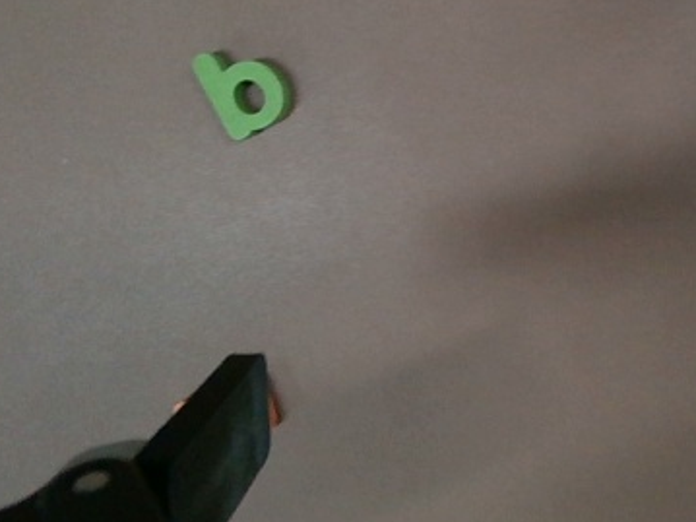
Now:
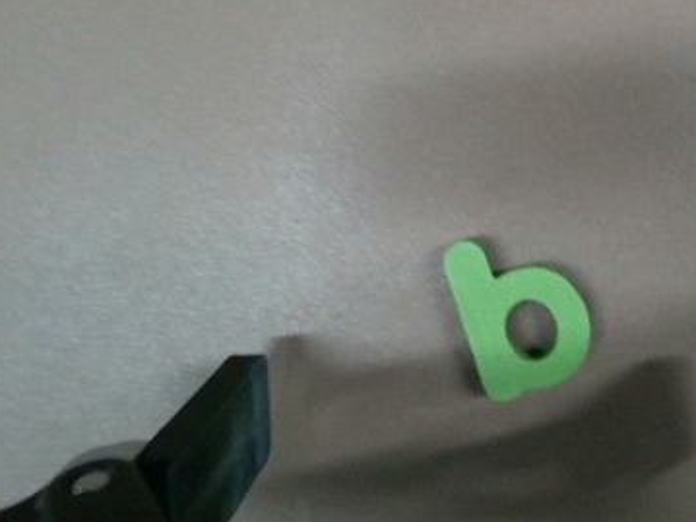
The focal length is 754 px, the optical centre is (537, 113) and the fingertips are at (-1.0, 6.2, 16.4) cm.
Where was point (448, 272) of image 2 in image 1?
[197, 74]
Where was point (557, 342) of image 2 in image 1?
[265, 101]
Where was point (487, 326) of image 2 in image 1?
[223, 99]
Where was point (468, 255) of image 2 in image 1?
[205, 60]
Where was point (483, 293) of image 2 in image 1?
[217, 80]
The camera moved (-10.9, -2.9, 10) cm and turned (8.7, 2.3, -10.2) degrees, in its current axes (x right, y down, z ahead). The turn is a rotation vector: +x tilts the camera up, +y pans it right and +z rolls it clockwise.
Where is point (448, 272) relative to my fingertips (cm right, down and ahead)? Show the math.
Match in image 1: (197, 74)
Lens distortion: small
Without the rotation = (197, 74) rotated by (-8.7, -2.3, 10.2) degrees = (163, 125)
Shift in x = 163 − 448 = -285 px
Pixels from centre = 163 − 537 = -374 px
Depth = (focal length × move right − pixels from centre × move ahead) / shift = (754 × (-10.9) − (-374) × 10) / (-285) = (-8218.6 − (-3740)) / (-285) = -4478.6 / (-285) = 15.7 cm
Right of the camera = (x − centre x) × depth / focal length = (448 − 537) × 15.7 / 754 = -1.9 cm
Down from the camera = (y − centre y) × depth / focal length = (272 − 113) × 15.7 / 754 = 3.3 cm
Offset = (right, down, depth) − fingertips = (-1.9, 3.3, 15.7) − (-1.0, 6.2, 16.4) = (-0.9, -2.9, -0.7) cm
Would the fingertips close on that exact spot? no
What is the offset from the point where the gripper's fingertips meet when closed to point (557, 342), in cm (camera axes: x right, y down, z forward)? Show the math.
Match in image 1: (265, 101)
Lens distortion: small
Without the rotation = (265, 101) rotated by (-8.7, -2.3, 10.2) degrees = (225, 164)
Shift in x = 225 − 557 = -332 px
Pixels from centre = 225 − 537 = -312 px
Depth = (focal length × move right − pixels from centre × move ahead) / shift = (754 × (-10.9) − (-312) × 10) / (-332) = (-8218.6 − (-3120)) / (-332) = -5098.6 / (-332) = 15.4 cm
Right of the camera = (x − centre x) × depth / focal length = (557 − 537) × 15.4 / 754 = 0.4 cm
Down from the camera = (y − centre y) × depth / focal length = (342 − 113) × 15.4 / 754 = 4.7 cm
Offset = (right, down, depth) − fingertips = (0.4, 4.7, 15.4) − (-1.0, 6.2, 16.4) = (1.4, -1.5, -1.0) cm
Would the fingertips close on that exact spot? maybe
